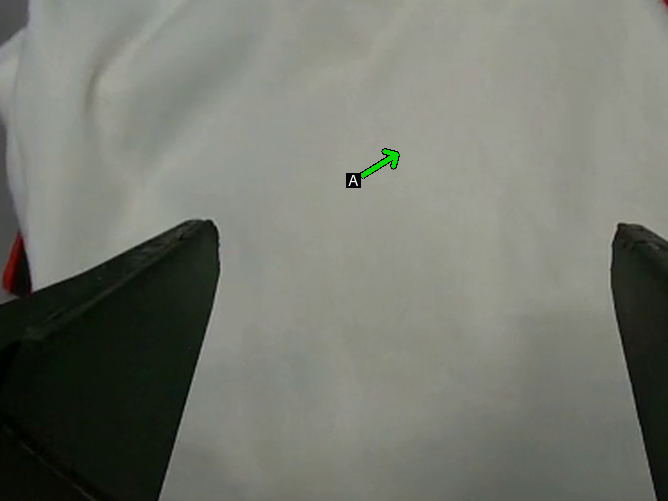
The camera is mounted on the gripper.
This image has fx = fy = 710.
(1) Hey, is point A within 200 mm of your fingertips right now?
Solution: yep
